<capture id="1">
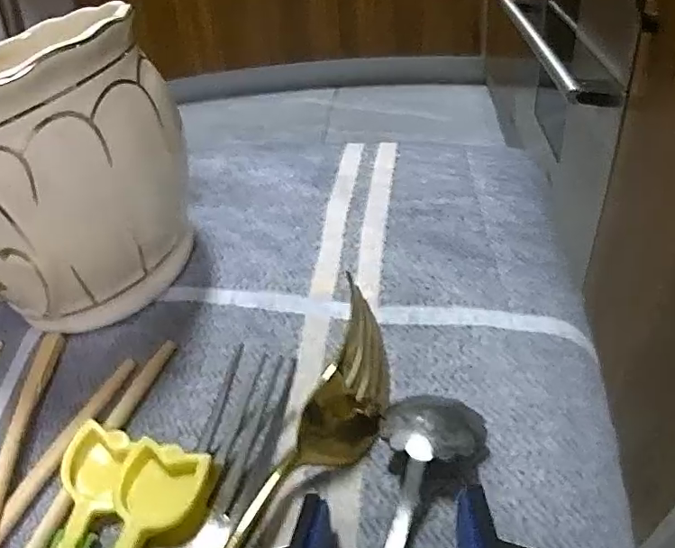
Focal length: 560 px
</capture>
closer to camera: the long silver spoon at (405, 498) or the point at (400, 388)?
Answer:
The long silver spoon at (405, 498).
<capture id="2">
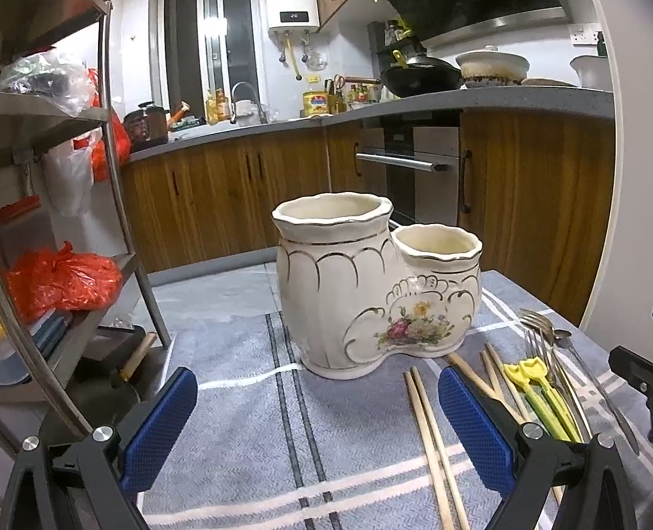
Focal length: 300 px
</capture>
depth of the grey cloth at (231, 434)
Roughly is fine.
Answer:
Approx. 179 mm.
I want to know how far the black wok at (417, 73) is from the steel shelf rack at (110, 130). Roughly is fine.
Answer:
Approx. 1039 mm.
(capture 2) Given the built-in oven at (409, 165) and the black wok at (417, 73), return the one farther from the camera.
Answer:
The black wok.
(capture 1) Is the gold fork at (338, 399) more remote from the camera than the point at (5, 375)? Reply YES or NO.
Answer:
NO.
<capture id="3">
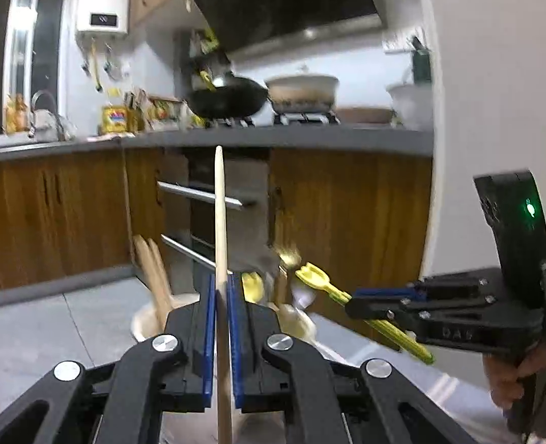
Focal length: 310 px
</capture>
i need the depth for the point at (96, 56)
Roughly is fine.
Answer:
Approx. 1627 mm.
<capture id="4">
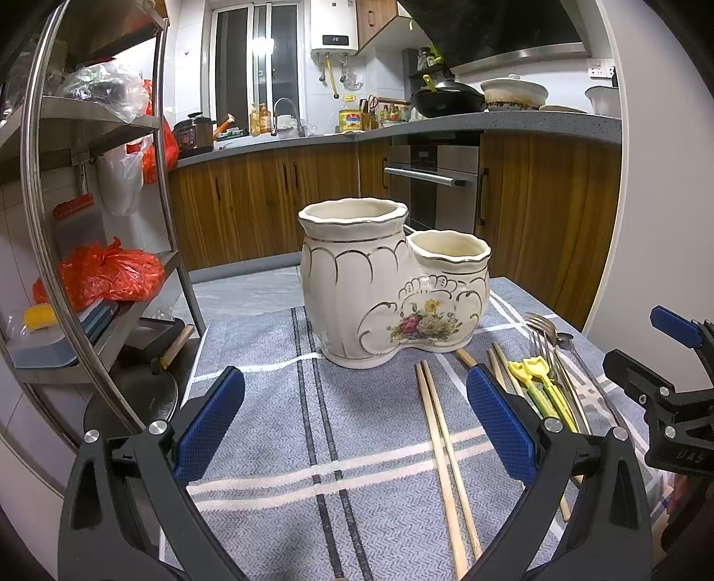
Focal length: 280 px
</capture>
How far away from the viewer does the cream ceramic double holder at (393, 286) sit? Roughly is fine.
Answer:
Approx. 197 mm.
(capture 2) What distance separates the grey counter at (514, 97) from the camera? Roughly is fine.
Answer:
Approx. 389 mm.
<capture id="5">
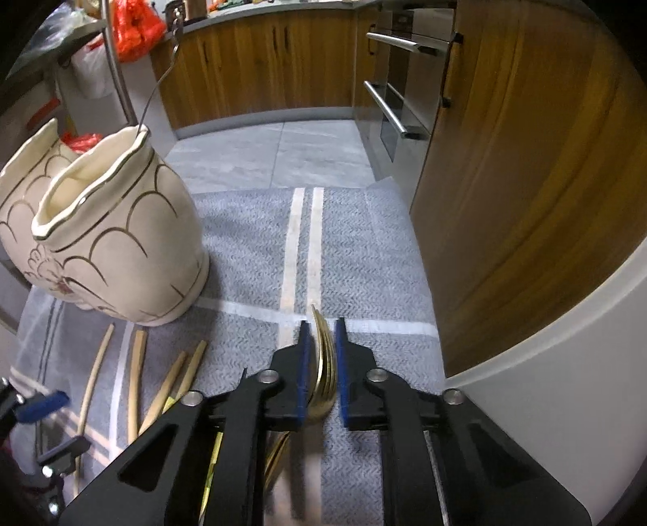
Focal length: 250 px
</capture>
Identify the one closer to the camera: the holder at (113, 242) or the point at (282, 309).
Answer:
The holder at (113, 242).
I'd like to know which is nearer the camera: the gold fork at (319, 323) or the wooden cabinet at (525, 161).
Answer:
The gold fork.
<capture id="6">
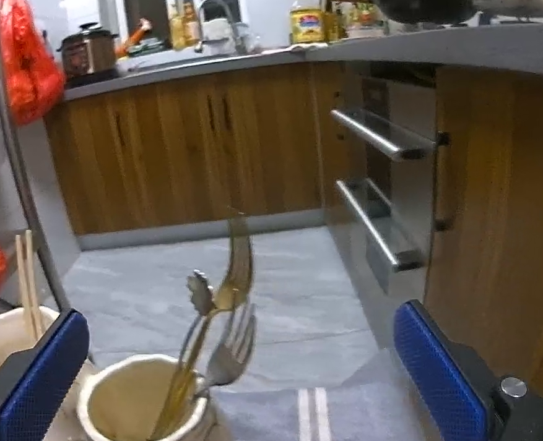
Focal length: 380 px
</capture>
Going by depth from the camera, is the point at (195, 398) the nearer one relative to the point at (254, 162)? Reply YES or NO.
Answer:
YES.
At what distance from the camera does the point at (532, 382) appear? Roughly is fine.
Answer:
Approx. 309 mm.
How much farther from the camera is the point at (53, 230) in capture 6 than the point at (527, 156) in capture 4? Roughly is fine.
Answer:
1070 mm.
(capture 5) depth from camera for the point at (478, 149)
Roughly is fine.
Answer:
Approx. 280 mm.
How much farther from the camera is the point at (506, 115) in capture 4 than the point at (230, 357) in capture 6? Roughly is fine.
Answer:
220 mm.
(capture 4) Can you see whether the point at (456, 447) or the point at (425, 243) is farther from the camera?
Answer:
The point at (425, 243).
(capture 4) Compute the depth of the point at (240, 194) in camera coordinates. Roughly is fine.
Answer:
Approx. 1394 mm.
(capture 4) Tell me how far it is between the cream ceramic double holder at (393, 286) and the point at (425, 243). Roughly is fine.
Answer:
Approx. 91 mm.
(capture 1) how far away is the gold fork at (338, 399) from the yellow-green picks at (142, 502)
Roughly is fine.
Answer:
Approx. 57 mm.
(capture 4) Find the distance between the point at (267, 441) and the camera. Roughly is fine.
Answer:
Approx. 170 mm.
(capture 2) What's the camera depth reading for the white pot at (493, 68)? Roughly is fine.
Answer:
Approx. 619 mm.
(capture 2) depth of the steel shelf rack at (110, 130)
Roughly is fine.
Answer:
Approx. 590 mm.
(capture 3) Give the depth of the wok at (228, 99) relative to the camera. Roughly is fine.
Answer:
Approx. 1130 mm.
